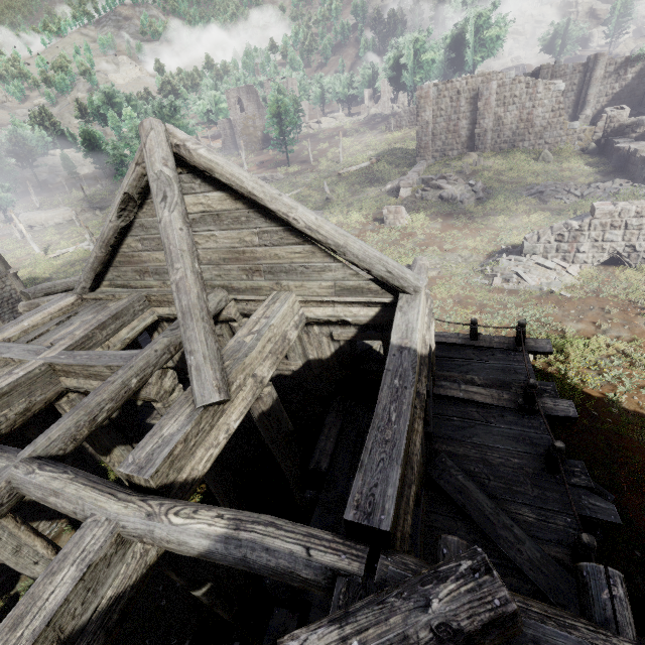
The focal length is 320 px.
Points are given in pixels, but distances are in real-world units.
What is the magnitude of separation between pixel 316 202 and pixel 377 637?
103ft

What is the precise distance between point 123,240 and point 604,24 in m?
100

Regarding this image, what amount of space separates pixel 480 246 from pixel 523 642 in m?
17.6

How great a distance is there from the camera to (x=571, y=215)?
60.0ft

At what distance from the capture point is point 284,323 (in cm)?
610

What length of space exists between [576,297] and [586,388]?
4757 mm

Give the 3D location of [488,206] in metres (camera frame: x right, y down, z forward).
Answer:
(10.49, -7.37, 20.41)

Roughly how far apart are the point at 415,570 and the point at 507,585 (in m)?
3.51

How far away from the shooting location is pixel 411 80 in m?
50.8

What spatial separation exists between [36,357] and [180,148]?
467cm

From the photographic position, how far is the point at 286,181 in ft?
141

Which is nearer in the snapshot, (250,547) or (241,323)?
(250,547)

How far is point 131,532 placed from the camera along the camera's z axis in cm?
295

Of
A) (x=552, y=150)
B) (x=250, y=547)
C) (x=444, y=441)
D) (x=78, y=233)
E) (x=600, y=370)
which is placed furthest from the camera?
(x=78, y=233)

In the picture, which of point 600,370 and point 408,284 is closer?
point 408,284

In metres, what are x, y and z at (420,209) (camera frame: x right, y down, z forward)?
(6.53, -7.53, 21.42)

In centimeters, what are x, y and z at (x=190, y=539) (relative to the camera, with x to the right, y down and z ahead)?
(-111, 184, 273)

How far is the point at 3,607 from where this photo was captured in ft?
24.3

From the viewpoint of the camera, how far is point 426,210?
69.0ft

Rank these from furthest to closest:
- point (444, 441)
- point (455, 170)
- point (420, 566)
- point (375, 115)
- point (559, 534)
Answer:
point (375, 115)
point (455, 170)
point (444, 441)
point (559, 534)
point (420, 566)

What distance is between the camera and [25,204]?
70.3 metres

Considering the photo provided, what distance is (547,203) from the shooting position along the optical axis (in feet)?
65.3
